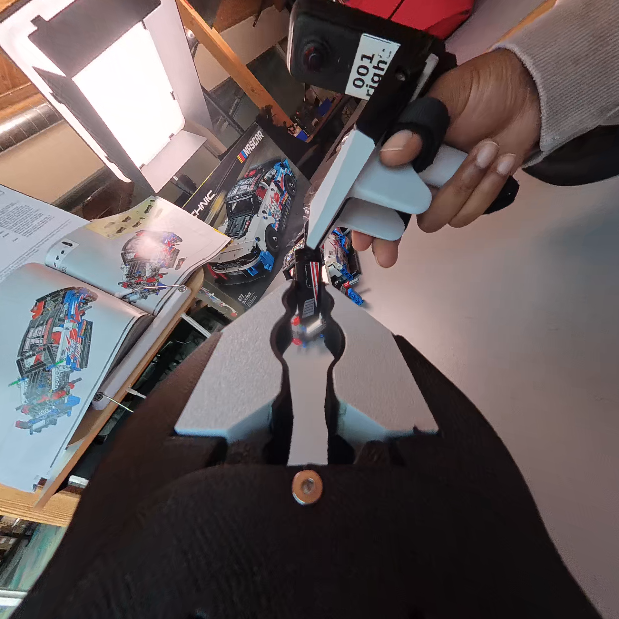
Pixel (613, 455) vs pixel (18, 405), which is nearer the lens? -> pixel (613, 455)
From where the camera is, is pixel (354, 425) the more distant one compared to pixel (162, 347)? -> nope
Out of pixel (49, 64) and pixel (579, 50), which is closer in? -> pixel (579, 50)
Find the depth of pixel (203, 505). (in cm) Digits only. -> 4.7
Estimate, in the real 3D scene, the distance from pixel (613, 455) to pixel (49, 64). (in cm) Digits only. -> 66.0
